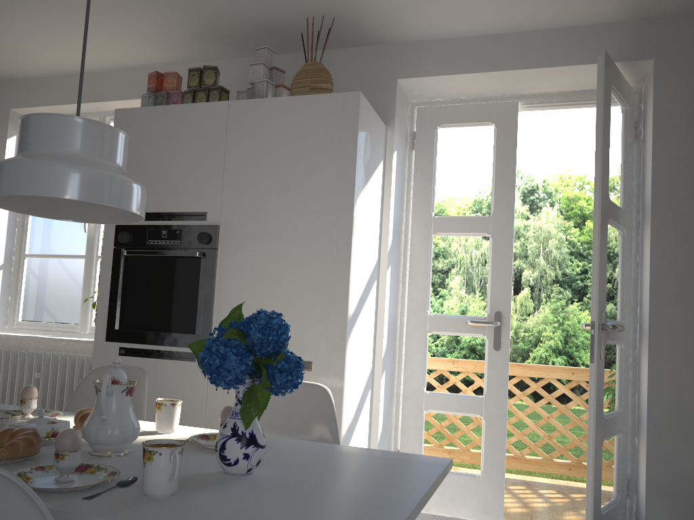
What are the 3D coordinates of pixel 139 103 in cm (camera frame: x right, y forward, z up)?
(-134, 388, 117)

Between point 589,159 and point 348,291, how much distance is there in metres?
10.5

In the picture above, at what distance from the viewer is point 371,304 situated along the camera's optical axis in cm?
308

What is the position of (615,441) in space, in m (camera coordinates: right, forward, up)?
(1.33, 2.98, -0.78)

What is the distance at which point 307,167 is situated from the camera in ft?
9.32

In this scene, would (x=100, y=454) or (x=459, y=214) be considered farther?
(x=459, y=214)

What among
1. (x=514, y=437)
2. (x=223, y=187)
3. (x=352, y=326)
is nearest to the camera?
(x=352, y=326)

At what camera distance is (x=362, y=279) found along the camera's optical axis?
9.55ft

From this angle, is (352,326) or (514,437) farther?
(514,437)

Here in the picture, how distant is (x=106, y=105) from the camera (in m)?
3.95

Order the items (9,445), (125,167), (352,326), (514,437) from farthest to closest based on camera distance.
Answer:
(514,437)
(352,326)
(125,167)
(9,445)

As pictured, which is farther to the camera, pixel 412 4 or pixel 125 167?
pixel 412 4

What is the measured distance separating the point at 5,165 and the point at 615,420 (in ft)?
8.87

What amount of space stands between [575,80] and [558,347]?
917 cm

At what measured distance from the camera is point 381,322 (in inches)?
125

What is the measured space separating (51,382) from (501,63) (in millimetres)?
3163

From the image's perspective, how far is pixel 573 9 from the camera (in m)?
2.87

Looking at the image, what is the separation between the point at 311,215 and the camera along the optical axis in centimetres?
281

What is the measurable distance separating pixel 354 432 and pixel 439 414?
6798 mm

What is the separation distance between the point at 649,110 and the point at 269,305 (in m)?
2.10

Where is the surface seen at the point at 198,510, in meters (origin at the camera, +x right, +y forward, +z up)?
(-0.26, 1.03, -0.39)

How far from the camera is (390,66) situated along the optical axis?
330cm

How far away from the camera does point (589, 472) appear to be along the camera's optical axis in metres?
2.61
